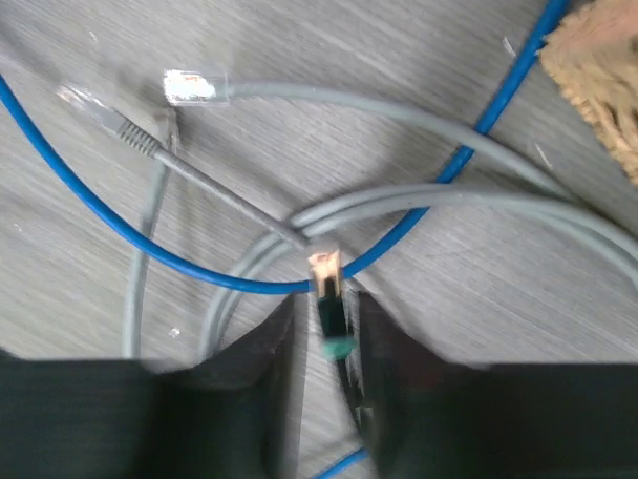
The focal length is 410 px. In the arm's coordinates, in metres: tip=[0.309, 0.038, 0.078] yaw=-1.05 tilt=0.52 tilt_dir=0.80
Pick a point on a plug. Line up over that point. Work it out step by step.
Plug: pixel (326, 275)
Spot straight below the gripper: (329, 301)
Offset right in the picture ≈ -0.001 m
Offset up in the picture ≈ 0.012 m
Picture right, in the arm's axes = (cos(yaw), sin(yaw)) = (cos(-1.05), sin(-1.05)) = (0.498, -0.867)
Picture up, in the arm's axes = (-sin(yaw), cos(yaw)) = (0.867, 0.498)
Move = offset right × picture right + offset up × picture up = -0.001 × (0.498, -0.867) + 0.012 × (0.867, 0.498) = (0.010, 0.007) m
Goal = tip + move = (0.309, 0.038) + (0.010, 0.007) = (0.319, 0.045) m
Distance to move = √(0.010² + 0.007²) = 0.012 m
Already lined up (within 0.02 m)? 0.012 < 0.02, so yes
